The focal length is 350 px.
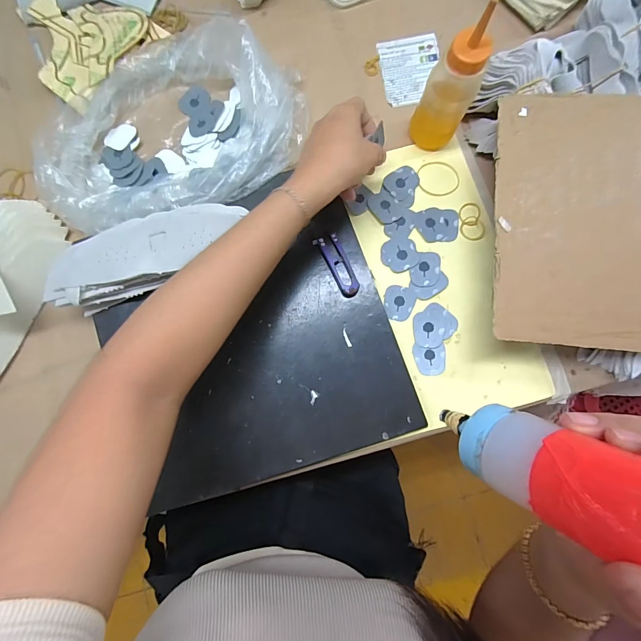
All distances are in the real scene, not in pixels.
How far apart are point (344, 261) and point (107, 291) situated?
246mm

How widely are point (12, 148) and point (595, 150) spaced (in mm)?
641

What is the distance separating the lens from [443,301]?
0.393m

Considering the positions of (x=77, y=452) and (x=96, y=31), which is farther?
(x=96, y=31)

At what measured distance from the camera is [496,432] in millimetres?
196

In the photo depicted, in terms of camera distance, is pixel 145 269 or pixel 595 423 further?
pixel 145 269

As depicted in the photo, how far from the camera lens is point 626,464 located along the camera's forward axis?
149mm

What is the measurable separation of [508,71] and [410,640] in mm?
512

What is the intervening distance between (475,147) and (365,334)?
0.257 meters

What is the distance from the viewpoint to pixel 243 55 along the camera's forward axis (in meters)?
0.362

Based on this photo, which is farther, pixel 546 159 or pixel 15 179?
pixel 15 179

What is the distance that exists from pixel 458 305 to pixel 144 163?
40.2 centimetres

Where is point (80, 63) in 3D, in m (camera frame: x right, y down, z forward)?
(-0.304, -0.325, 0.427)

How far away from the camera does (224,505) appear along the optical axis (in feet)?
1.512

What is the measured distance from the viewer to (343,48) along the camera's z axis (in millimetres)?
439

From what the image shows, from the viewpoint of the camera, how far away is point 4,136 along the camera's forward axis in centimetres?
41.4

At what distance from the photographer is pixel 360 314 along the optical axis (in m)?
0.369

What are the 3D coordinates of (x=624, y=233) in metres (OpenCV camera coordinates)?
(0.276, -0.079, 0.340)

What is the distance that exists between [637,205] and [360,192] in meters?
0.259

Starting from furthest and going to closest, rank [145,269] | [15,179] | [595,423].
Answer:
[15,179]
[145,269]
[595,423]

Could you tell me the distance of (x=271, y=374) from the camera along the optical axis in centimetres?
35.8

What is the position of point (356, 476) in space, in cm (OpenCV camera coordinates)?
(4.7, 21.2, 47.6)

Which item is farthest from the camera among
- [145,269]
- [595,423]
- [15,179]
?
[15,179]
